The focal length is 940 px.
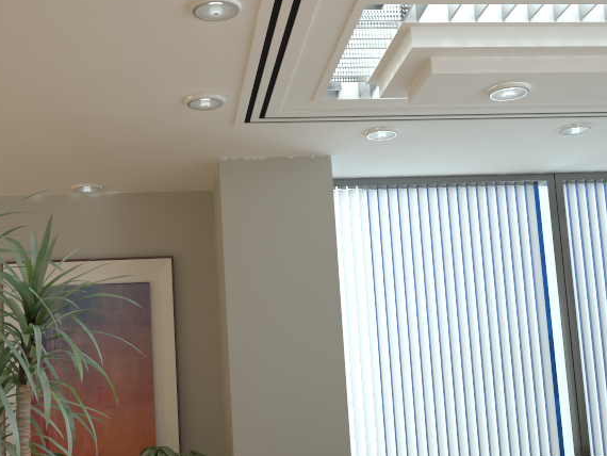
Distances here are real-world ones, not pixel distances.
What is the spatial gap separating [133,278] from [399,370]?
2.18 meters

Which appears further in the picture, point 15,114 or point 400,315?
point 400,315

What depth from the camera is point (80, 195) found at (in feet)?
24.0

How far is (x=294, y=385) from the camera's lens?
6.32 metres

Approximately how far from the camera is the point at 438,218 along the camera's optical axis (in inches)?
296

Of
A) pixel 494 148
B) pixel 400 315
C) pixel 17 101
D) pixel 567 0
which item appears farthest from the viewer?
pixel 400 315

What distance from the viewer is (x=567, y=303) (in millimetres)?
7418

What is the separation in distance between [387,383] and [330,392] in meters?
0.96

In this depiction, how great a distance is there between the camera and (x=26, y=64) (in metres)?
4.69

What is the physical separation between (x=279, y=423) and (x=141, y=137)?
82.4 inches

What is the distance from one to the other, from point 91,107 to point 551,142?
3250mm

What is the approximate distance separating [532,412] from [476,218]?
1593 mm

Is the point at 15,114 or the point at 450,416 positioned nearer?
the point at 15,114

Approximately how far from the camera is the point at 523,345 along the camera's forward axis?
739cm

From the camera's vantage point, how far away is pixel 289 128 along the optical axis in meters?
6.00

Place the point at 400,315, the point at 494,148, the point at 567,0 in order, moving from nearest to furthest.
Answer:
the point at 567,0 → the point at 494,148 → the point at 400,315

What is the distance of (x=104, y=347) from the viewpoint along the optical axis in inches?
278

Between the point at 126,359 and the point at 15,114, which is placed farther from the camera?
the point at 126,359

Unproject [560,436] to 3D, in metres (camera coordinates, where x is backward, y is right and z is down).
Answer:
(-7.34, 2.02, 1.64)

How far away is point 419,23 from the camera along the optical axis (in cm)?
452

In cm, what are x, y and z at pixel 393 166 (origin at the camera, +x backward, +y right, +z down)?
(-710, 68, -46)

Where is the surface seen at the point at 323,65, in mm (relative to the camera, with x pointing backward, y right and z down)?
(-4966, 102, -846)

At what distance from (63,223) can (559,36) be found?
4148 millimetres
